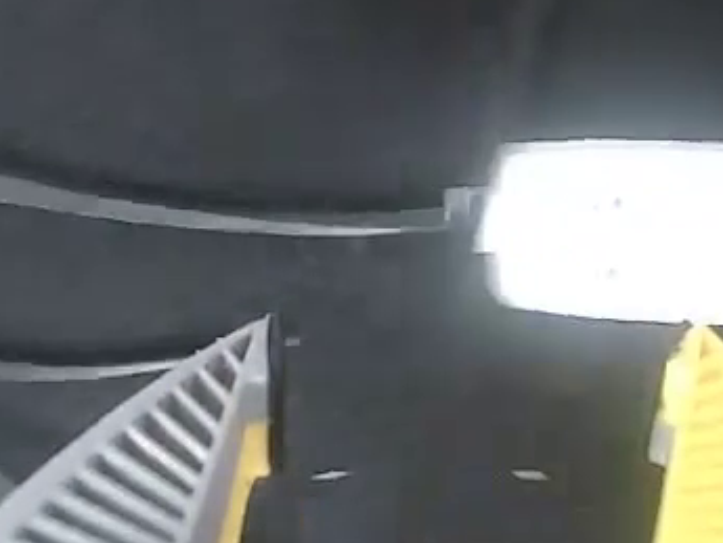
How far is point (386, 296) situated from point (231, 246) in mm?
32

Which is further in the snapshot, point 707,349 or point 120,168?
point 120,168

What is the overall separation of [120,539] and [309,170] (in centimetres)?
10.1

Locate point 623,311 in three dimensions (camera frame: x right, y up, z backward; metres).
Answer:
(0.043, -0.007, -0.158)

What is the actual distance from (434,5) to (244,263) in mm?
61

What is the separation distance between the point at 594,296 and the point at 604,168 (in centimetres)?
2.1

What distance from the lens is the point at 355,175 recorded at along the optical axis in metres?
0.18

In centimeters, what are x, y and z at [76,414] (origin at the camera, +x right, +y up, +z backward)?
(-5.7, -2.8, -19.3)

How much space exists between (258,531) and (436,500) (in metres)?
0.04

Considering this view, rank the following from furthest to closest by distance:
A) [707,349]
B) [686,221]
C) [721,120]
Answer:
[721,120] → [686,221] → [707,349]

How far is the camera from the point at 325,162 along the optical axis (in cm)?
18.0

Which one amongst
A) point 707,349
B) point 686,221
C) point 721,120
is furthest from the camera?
point 721,120

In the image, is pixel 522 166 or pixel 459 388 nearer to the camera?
pixel 522 166

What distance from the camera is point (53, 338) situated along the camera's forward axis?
190 millimetres

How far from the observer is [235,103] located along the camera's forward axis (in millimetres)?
178

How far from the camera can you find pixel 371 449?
19.3 centimetres

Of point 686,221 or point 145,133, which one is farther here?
point 145,133

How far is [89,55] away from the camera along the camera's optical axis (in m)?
0.18

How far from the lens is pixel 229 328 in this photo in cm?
18.8

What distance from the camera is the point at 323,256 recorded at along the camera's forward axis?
0.18m

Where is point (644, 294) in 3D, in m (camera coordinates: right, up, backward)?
(0.047, -0.004, -0.157)

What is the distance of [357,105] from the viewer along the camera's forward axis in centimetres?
17.7

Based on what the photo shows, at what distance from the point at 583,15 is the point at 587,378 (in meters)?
0.07
